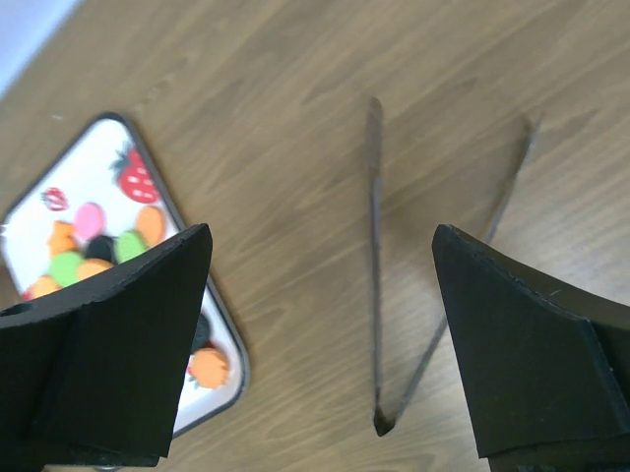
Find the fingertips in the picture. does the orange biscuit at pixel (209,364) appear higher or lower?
The orange biscuit at pixel (209,364) is lower in the picture.
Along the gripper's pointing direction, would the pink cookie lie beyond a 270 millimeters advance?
Nope.
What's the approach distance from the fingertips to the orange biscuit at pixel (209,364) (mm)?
About 50 millimeters, forward only.
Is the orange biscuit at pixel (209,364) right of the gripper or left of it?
It's left for the orange biscuit at pixel (209,364).
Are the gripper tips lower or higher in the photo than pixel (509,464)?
The gripper tips are higher in the photo.
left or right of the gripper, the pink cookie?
Left, that's it.
